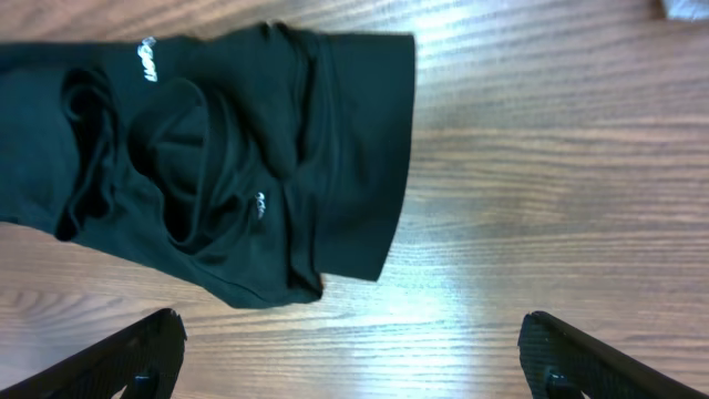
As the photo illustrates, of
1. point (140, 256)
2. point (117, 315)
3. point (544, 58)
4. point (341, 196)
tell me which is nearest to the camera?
point (544, 58)

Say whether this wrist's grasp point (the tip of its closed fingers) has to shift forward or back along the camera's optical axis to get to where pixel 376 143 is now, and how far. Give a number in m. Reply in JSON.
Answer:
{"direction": "forward", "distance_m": 0.172}

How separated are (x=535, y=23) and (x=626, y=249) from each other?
17.3 centimetres

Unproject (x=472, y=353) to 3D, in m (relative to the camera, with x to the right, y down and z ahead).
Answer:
(0.106, 0.135, 0.312)

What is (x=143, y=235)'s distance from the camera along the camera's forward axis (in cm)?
32.6

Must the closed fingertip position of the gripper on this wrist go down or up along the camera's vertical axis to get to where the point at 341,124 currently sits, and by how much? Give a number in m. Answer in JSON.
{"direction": "up", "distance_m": 0.087}

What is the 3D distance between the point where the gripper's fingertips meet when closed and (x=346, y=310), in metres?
0.242

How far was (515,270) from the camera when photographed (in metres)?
0.281

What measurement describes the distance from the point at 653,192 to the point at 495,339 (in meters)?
0.161

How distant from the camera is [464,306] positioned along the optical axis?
300 millimetres

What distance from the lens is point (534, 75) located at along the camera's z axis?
237 millimetres

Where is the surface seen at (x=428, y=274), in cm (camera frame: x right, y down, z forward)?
(6.4, 6.3, 29.9)

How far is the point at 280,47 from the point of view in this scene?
0.227 meters

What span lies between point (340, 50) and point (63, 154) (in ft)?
0.755

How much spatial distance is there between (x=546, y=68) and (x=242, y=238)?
0.817 feet

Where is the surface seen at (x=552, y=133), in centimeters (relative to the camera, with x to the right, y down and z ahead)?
(13.8, -4.4, 24.6)

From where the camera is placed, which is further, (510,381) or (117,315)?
(117,315)

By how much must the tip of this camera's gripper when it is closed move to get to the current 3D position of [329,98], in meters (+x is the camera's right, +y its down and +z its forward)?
(-0.015, -0.103, 0.152)

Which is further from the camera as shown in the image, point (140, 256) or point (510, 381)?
point (140, 256)

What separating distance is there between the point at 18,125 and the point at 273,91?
21.7cm

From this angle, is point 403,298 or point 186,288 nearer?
point 403,298

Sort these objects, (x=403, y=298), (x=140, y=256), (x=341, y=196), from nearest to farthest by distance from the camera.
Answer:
(x=341, y=196) < (x=403, y=298) < (x=140, y=256)

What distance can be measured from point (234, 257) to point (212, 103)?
12.6 centimetres

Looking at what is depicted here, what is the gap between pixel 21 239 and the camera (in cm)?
39.0

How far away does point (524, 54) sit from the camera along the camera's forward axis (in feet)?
0.771

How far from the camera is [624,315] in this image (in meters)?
0.273

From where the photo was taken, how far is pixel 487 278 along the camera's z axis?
28.8 centimetres
